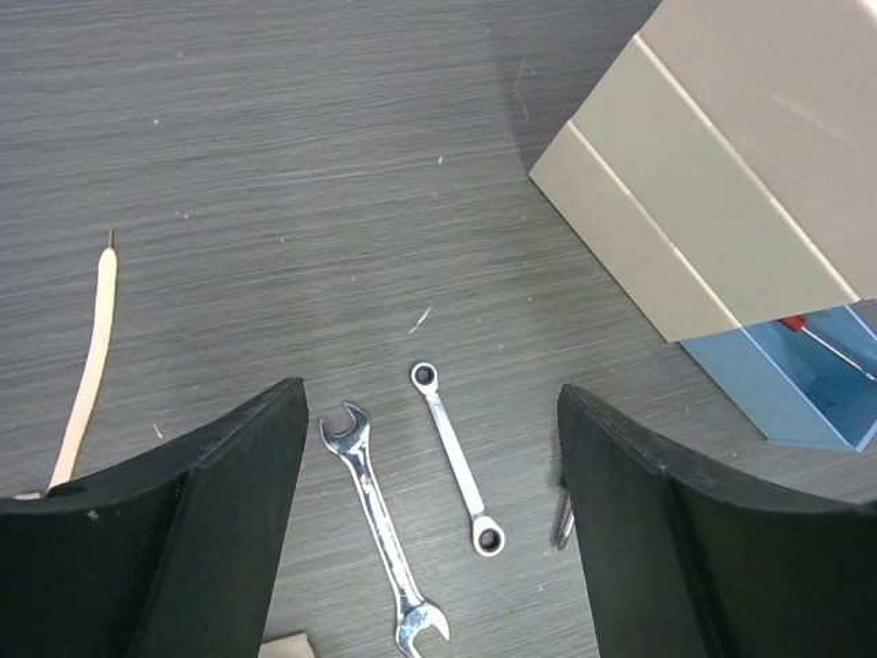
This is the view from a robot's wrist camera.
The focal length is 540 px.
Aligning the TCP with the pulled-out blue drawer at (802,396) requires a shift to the right.
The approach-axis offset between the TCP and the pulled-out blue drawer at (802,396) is 105 mm.
